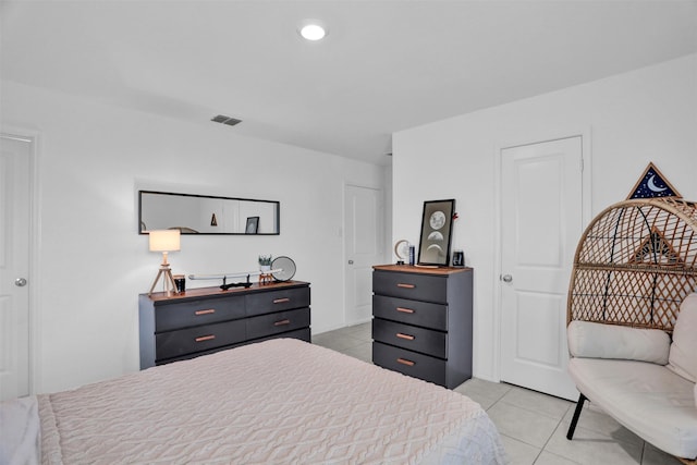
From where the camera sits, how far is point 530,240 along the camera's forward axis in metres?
2.93

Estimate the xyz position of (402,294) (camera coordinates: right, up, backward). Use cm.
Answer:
(49, -56, -319)

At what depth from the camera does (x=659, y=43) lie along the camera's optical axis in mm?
2115

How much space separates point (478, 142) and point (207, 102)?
2.41 meters

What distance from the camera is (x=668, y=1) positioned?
173 cm

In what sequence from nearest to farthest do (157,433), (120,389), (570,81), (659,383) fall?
(157,433), (120,389), (659,383), (570,81)

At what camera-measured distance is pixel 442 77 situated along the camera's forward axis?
100 inches

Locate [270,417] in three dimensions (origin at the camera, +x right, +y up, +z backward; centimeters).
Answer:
(-28, -67, -127)

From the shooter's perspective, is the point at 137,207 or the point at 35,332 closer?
the point at 35,332

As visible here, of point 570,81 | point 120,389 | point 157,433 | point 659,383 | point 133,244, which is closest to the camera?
point 157,433

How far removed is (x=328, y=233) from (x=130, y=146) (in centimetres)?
245

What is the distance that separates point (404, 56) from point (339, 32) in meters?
0.49

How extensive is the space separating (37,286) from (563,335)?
13.3ft

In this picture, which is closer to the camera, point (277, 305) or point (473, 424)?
point (473, 424)

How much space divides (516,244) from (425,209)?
0.92 m

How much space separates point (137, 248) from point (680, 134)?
4192 mm

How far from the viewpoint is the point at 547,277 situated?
2.84 metres

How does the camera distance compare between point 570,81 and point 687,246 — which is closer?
point 687,246

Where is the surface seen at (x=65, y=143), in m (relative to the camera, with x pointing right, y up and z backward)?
(-2.22, 0.70, -2.77)

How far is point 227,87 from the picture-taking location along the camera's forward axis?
2680 millimetres

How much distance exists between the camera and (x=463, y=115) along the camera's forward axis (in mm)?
3330

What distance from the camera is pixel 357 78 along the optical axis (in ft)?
8.36

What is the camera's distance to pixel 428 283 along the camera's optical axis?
299 cm
